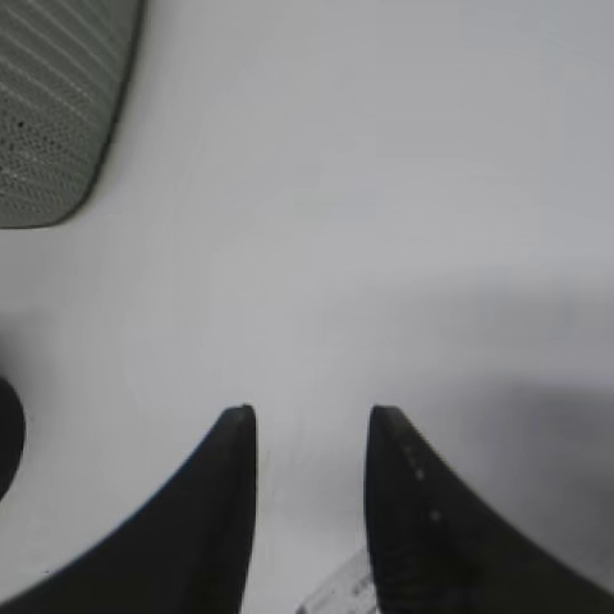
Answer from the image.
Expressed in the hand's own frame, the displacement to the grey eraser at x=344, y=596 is 14 mm right, 98 mm down and 61 mm forward.
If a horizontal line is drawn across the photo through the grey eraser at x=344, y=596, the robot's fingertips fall above it.
